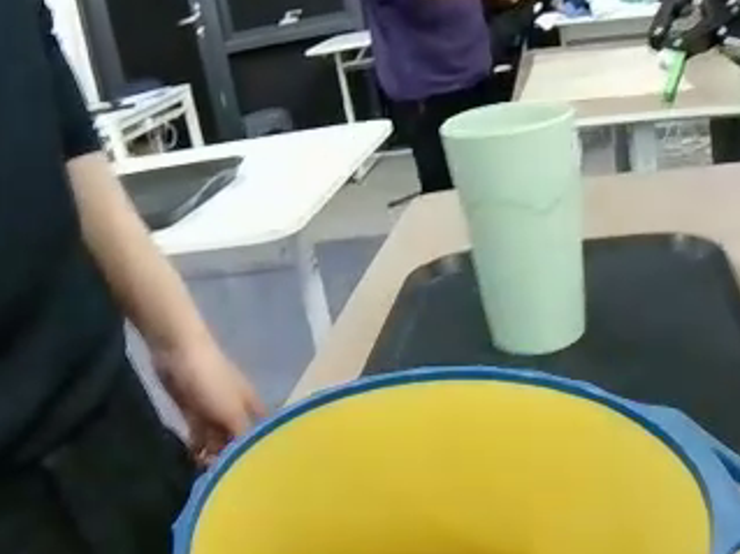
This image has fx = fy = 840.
Does the width of the tumbler exceed 10 centimeters?
no
How long is the tumbler in actual size in cm? Leave out the unit.
17.5
